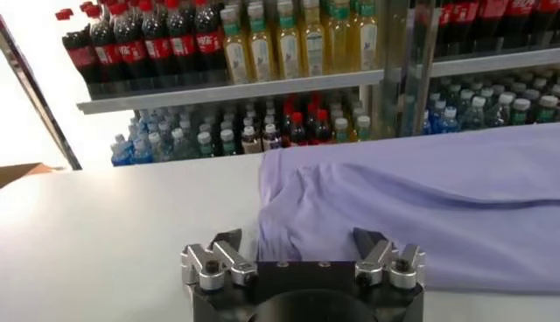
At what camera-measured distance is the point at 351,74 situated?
0.794 metres

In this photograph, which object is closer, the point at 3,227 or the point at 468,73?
the point at 3,227

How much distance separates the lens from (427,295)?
0.179m

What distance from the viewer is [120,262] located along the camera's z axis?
226 mm

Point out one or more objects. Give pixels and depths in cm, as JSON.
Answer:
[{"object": "shirt", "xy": [411, 197], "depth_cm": 25.0}]

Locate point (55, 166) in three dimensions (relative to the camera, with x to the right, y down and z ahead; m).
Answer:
(-1.363, 0.006, 1.736)

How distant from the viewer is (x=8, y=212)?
0.296 metres

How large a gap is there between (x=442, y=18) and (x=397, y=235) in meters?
0.765

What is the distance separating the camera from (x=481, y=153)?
0.290m

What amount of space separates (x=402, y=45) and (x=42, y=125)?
6.036 feet

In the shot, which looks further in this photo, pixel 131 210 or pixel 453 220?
pixel 131 210

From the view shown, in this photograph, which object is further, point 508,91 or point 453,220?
point 508,91

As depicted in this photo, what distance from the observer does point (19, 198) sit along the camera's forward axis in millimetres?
314

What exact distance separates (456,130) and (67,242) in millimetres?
995

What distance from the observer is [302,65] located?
32.06 inches

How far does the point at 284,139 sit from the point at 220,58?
12.01 inches

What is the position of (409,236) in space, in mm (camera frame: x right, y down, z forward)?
(98, 54, 218)

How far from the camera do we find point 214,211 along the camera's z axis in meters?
0.263
